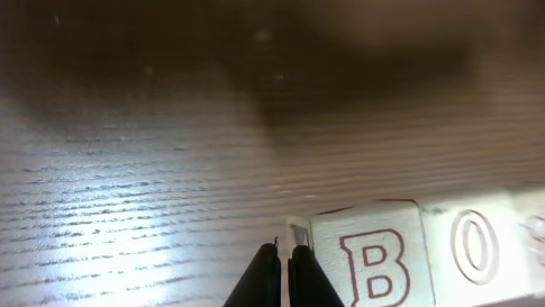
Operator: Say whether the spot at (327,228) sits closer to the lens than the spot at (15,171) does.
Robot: Yep
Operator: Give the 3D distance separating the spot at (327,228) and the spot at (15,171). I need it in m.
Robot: The 3D distance between the spot at (327,228) and the spot at (15,171) comes to 0.104 meters.
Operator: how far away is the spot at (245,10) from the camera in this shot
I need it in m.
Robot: In camera coordinates, the spot at (245,10) has a depth of 0.134 meters.
